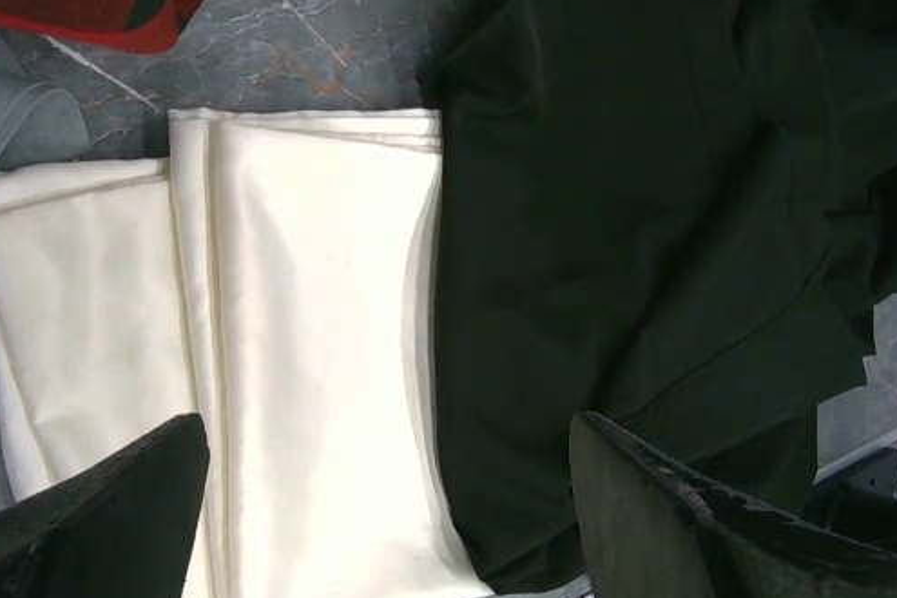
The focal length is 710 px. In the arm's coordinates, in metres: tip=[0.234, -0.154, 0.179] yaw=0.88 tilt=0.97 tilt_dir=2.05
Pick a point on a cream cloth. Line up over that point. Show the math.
Cream cloth: at (236, 279)
Spot straight below the gripper: (200, 377)
Error right in the image: about 0.013 m
Error up in the image: about 0.038 m
Image right, in the arm's axes = (cos(yaw), sin(yaw)) = (cos(0.88), sin(0.88)) = (0.637, 0.771)
Image up, in the arm's axes = (-sin(yaw), cos(yaw)) = (-0.771, 0.637)
Move = error right * image right + error up * image up = 0.013 * (0.637, 0.771) + 0.038 * (-0.771, 0.637) = (-0.021, 0.034) m
Target = tip + move = (0.234, -0.154) + (-0.021, 0.034) = (0.213, -0.120) m
Length of the move = sqrt((-0.021)^2 + 0.034^2) = 0.040 m
Lined up to begin with (within 0.02 m)? 0.040 >= 0.02, so no
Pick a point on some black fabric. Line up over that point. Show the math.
Black fabric: at (696, 178)
Spot straight below the gripper: (200, 377)
Error right in the image: about 0.248 m
Error up in the image: about 0.095 m
Image right, in the arm's axes = (cos(yaw), sin(yaw)) = (cos(0.88), sin(0.88)) = (0.637, 0.771)
Image up, in the arm's axes = (-sin(yaw), cos(yaw)) = (-0.771, 0.637)
Move = error right * image right + error up * image up = 0.248 * (0.637, 0.771) + 0.095 * (-0.771, 0.637) = (0.085, 0.252) m
Target = tip + move = (0.234, -0.154) + (0.085, 0.252) = (0.319, 0.098) m
Length of the move = sqrt(0.085^2 + 0.252^2) = 0.266 m
Lined up to begin with (within 0.02 m)? 0.266 >= 0.02, so no
